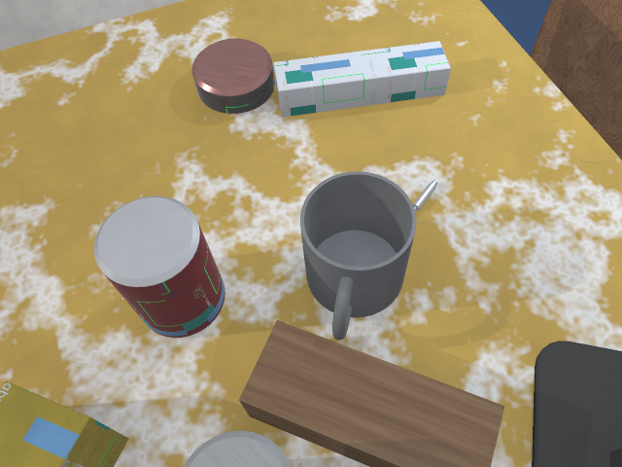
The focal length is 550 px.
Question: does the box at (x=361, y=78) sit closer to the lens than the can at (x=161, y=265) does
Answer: no

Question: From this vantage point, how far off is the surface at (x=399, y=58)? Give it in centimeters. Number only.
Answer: 57.3

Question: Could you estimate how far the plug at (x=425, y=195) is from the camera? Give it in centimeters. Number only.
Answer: 52.3

